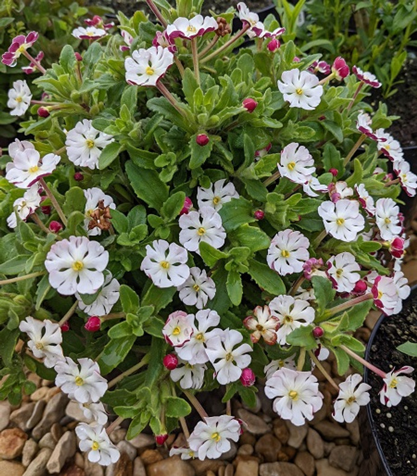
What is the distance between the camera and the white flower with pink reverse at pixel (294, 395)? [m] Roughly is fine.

0.38 m.

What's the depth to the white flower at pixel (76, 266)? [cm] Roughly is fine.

36 cm.

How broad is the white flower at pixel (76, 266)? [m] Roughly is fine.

0.03 m.

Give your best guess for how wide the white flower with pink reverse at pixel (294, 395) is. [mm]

25 mm.

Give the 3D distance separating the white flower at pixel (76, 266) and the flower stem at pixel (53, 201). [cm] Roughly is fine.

4 cm.

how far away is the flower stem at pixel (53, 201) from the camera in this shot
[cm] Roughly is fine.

39 cm.

